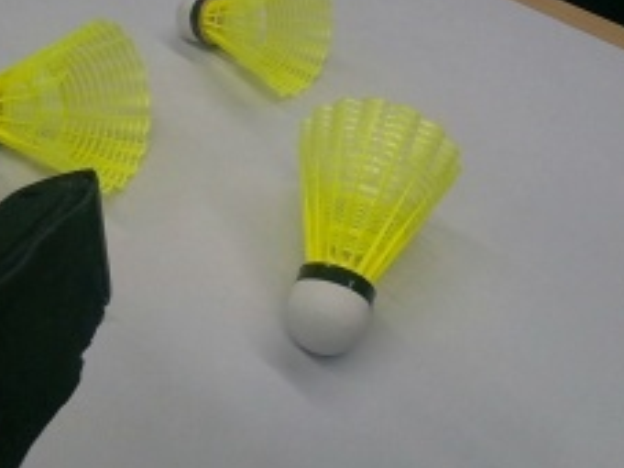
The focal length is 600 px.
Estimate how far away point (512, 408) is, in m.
0.19
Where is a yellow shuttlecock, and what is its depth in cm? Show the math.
Position in the image: (380, 155)
Edge pixels: (366, 324), (383, 99)
Span in the image = √((383 - 366)² + (324 - 99)²) = 226 px
True span ≈ 7.5 cm
Distance = focal length × true span / span in the image = 600 × 7.5 / 226 = 19.9 cm
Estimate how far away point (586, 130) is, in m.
0.33
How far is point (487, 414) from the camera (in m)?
0.19
